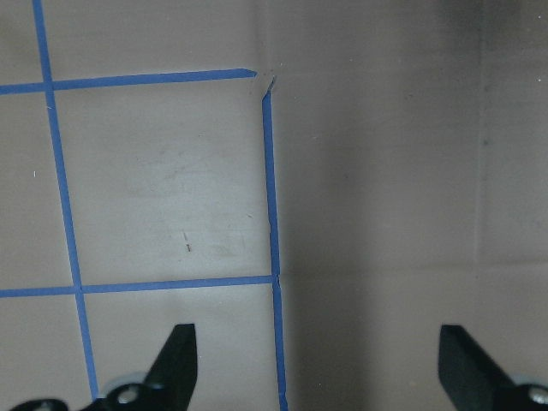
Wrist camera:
Prompt: If I'm looking through this camera, how far away is the surface at x=46, y=86?
Response: It's roughly 44.0cm from the lens.

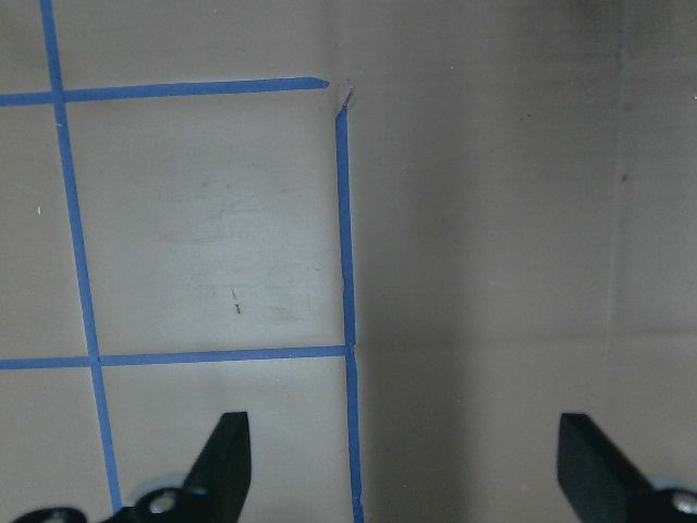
Prompt: If I'm looking through this camera, how far away is the surface at x=193, y=507?
Response: It's roughly 10.3cm from the lens.

